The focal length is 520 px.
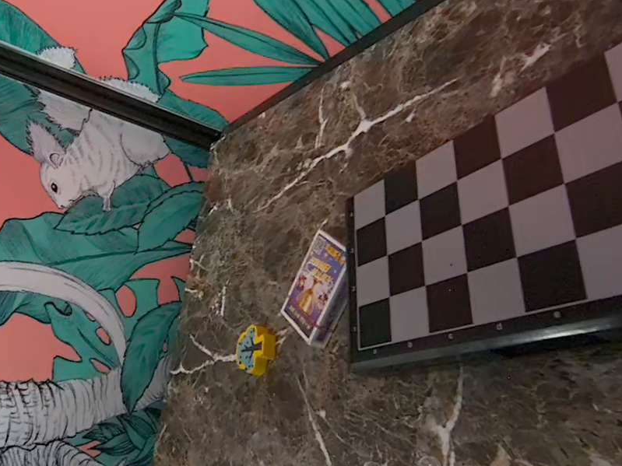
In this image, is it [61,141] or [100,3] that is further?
[61,141]

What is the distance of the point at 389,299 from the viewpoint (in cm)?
43.3

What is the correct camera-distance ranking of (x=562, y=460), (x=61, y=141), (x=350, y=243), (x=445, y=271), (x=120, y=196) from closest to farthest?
(x=562, y=460) → (x=445, y=271) → (x=350, y=243) → (x=61, y=141) → (x=120, y=196)

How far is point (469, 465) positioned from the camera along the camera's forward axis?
15.24 inches

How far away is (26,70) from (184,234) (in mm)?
354

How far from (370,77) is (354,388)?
284 millimetres

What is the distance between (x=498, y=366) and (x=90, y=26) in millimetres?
576

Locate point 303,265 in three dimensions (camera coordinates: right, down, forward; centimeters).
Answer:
(-1.1, 3.0, 54.5)

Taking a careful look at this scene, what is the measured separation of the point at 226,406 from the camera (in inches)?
24.37

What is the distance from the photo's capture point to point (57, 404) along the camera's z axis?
69.9 centimetres

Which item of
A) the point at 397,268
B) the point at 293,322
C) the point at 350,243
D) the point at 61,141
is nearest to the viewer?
the point at 397,268

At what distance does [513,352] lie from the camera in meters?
0.373

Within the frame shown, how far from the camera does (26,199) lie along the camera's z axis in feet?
2.311

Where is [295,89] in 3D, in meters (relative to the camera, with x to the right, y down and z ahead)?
(-0.025, -0.177, 0.722)

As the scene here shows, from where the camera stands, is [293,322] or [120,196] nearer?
[293,322]

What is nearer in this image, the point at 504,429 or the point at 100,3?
the point at 504,429

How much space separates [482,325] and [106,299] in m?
0.566

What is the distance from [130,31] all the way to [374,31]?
294mm

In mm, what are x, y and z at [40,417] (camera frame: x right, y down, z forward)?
(-382, 252, 681)

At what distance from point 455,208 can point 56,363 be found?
57.9cm

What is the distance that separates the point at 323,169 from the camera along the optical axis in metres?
0.595

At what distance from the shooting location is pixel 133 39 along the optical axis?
665 mm

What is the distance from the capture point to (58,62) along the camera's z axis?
722 mm
